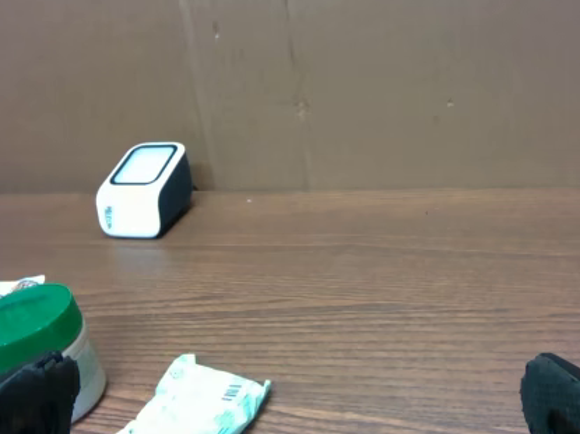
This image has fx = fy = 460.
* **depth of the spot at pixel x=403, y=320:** 382 millimetres
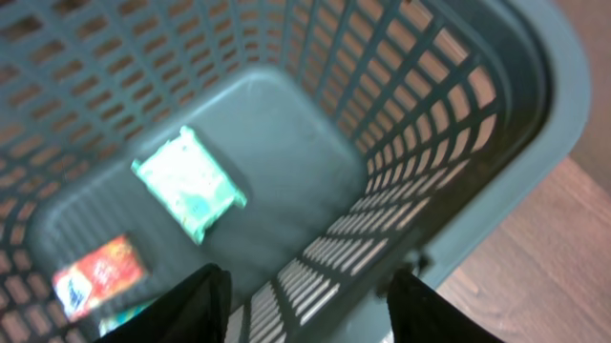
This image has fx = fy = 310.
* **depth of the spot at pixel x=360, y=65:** 293 millimetres
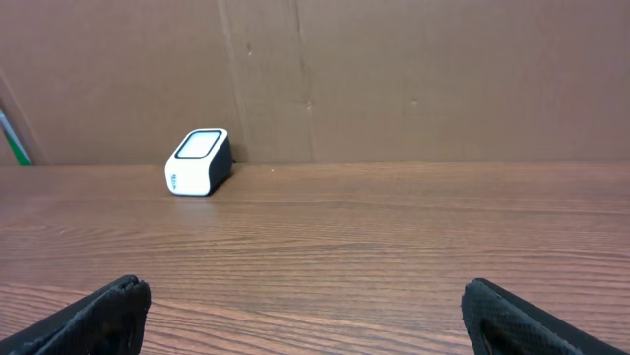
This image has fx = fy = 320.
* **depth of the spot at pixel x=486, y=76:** 519 millimetres
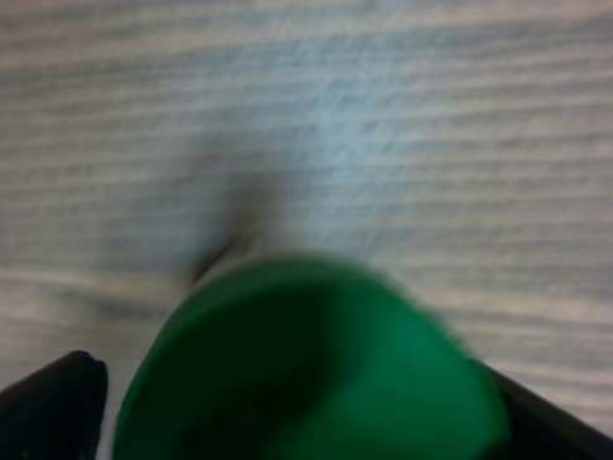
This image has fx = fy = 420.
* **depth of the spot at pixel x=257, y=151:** 145 millimetres
